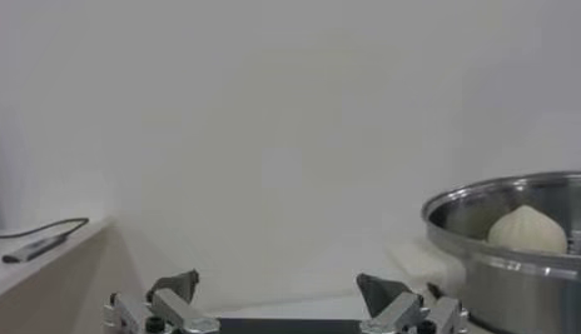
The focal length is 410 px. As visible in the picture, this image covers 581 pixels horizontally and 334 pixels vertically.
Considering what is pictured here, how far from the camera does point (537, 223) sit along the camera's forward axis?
0.46 m

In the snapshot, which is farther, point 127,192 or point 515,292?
point 127,192

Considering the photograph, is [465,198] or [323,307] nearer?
[465,198]

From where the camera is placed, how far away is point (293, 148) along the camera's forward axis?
723 mm

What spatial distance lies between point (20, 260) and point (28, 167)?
0.949 feet

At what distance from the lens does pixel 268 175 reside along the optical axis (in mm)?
728

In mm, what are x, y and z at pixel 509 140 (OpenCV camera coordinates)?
(368, -44, 720)

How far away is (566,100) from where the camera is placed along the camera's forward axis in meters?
0.71

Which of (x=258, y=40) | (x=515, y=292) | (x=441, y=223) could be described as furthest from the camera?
(x=258, y=40)

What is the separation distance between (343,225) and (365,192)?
0.07 m

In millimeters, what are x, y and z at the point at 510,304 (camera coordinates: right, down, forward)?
(162, 102, 311)

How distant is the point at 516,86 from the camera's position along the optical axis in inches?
27.94

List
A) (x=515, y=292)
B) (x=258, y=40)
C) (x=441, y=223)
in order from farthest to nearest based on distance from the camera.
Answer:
(x=258, y=40), (x=441, y=223), (x=515, y=292)

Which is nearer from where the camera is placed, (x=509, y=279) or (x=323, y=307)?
(x=509, y=279)

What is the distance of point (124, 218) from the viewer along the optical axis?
734 mm

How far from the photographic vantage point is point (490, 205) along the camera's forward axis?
50.5 centimetres

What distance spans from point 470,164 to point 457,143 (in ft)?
0.14

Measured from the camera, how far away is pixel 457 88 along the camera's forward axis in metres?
0.71

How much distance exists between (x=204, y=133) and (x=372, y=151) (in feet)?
0.96

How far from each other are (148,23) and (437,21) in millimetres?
486

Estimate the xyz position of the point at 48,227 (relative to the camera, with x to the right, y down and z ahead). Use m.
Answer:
(-0.416, 0.103, 0.674)

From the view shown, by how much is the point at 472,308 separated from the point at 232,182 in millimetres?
470

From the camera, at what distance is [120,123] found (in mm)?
717
